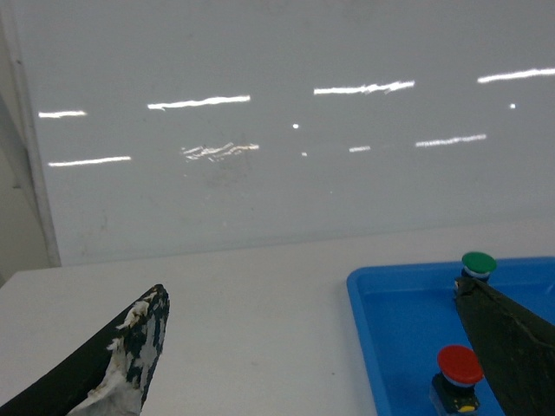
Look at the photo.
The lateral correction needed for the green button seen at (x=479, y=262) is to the right.
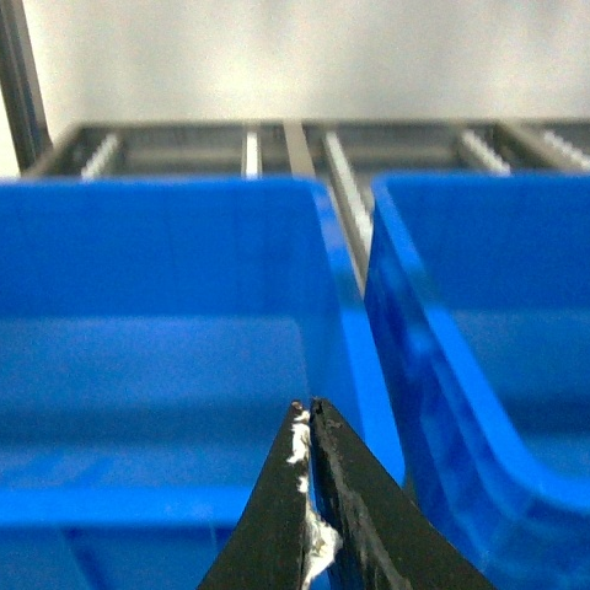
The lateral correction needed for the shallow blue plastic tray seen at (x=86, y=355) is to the left.
